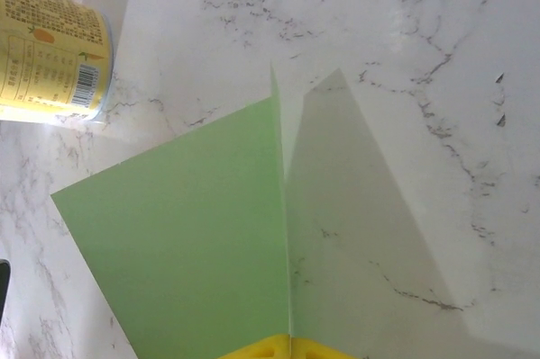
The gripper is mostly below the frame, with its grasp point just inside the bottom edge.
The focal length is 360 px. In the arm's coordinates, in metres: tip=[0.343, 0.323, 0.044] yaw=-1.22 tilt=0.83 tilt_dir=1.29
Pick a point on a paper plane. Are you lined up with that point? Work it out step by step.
Paper plane: at (198, 251)
Where the gripper would land if lowered straight down: (351, 331)
Gap right in the picture ≈ -0.043 m
Gap up in the picture ≈ 0.025 m
Picture right, in the arm's axes = (cos(yaw), sin(yaw)) = (cos(-1.22), sin(-1.22)) = (0.344, -0.939)
Picture up, in the arm's axes = (-sin(yaw), cos(yaw)) = (0.939, 0.344)
Move = gap right · picture right + gap up · picture up = -0.043 · (0.344, -0.939) + 0.025 · (0.939, 0.344) = (0.009, 0.049) m
New position = tip + move = (0.343, 0.323) + (0.009, 0.049) = (0.352, 0.372) m
Distance to move = √(0.009² + 0.049²) = 0.050 m
Lined up (within 0.02 m)? 0.050 ≥ 0.02, so no
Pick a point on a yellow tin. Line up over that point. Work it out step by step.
Yellow tin: at (50, 58)
Where the gripper would land if lowered straight down: (351, 331)
Gap right in the picture ≈ -0.176 m
Gap up in the picture ≈ 0.133 m
Picture right, in the arm's axes = (cos(yaw), sin(yaw)) = (cos(-1.22), sin(-1.22)) = (0.344, -0.939)
Picture up, in the arm's axes = (-sin(yaw), cos(yaw)) = (0.939, 0.344)
Move = gap right · picture right + gap up · picture up = -0.176 · (0.344, -0.939) + 0.133 · (0.939, 0.344) = (0.064, 0.211) m
New position = tip + move = (0.343, 0.323) + (0.064, 0.211) = (0.407, 0.534) m
Distance to move = √(0.064² + 0.211²) = 0.220 m
Lined up to begin with (within 0.02 m)? 0.220 ≥ 0.02, so no
